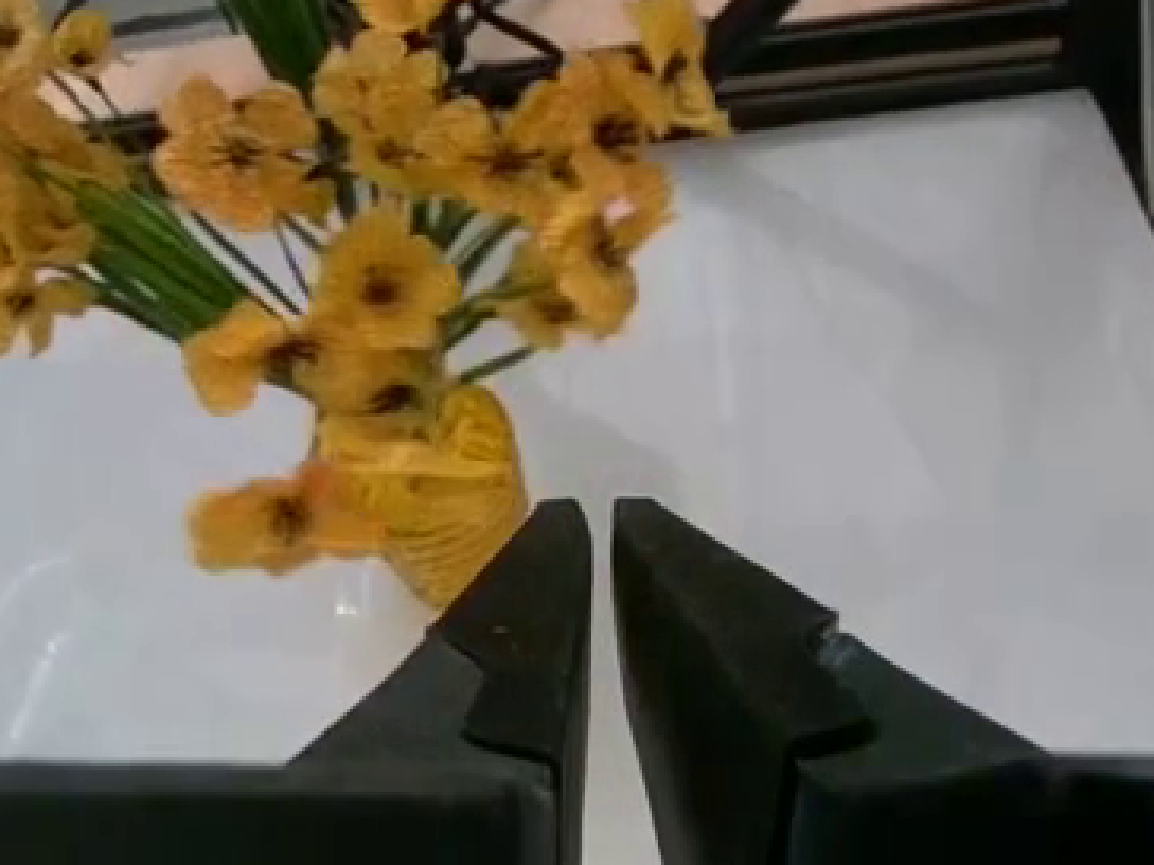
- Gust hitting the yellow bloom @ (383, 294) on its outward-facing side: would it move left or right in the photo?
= right
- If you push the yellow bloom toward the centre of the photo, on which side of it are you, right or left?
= left
